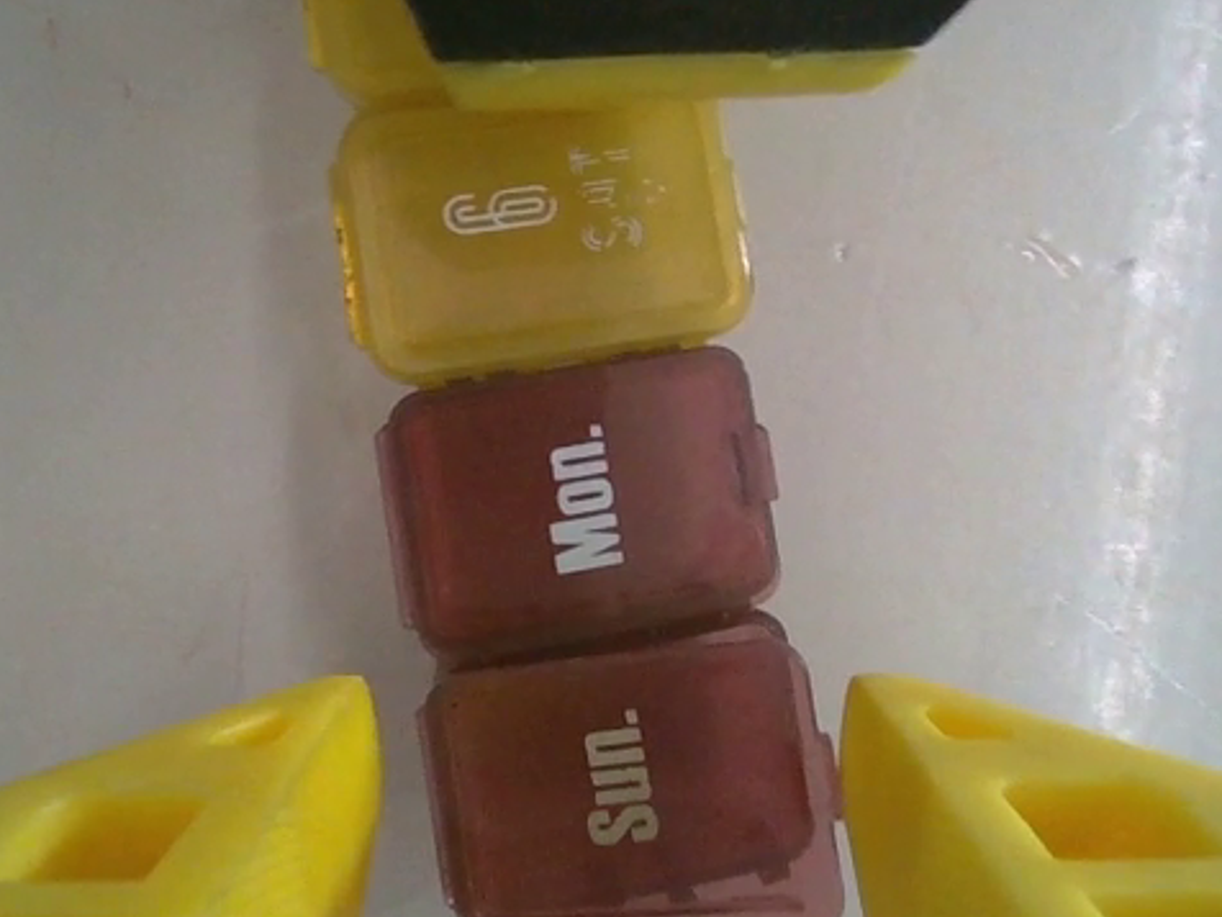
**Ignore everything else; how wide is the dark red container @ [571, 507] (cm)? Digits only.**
2.8

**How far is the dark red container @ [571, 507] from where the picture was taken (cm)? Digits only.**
10.5

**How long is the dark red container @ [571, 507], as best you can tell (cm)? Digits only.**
4.0

